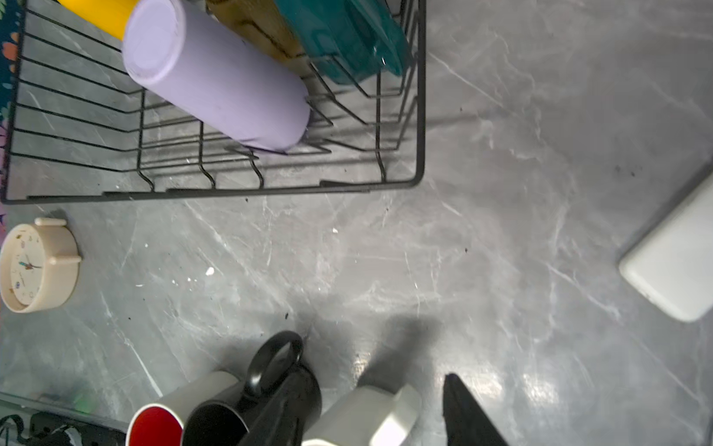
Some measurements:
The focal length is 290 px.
Point (157, 396) — depth? Answer in inches.
Answer:
Somewhere near 15.5 inches.
How far is point (472, 169) to point (440, 372)? Answer in inches.
Answer:
Close to 7.0 inches.
Nearer to camera: point (440, 372), or point (88, 11)?
Answer:
Should be point (440, 372).
distance from camera to point (336, 375)? Answer in inches.
Answer:
Its depth is about 12.0 inches.
Is point (472, 169) in excess of 20 inches from the lens? Reply YES or NO.
Answer:
NO
How far back from the lens is point (561, 213)? Answer in inches.
Answer:
Maybe 9.3 inches.
depth of point (142, 263)
Answer in inches.
Answer:
It's about 16.5 inches away.
